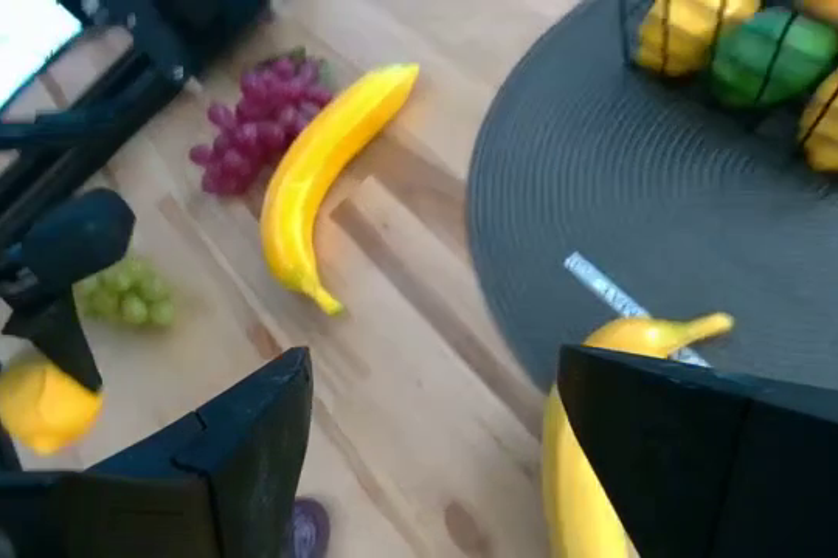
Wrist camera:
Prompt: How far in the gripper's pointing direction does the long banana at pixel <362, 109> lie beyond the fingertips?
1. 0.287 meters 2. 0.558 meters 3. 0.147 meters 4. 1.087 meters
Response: 1

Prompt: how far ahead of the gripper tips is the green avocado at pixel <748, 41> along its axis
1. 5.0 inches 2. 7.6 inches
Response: 2

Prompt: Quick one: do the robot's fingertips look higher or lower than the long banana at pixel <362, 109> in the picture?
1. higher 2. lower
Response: 2

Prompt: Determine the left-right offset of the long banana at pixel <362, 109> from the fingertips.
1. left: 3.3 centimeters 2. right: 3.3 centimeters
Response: 1

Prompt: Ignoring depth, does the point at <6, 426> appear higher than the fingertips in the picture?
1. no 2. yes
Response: 1

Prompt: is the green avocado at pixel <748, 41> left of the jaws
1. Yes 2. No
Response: 2

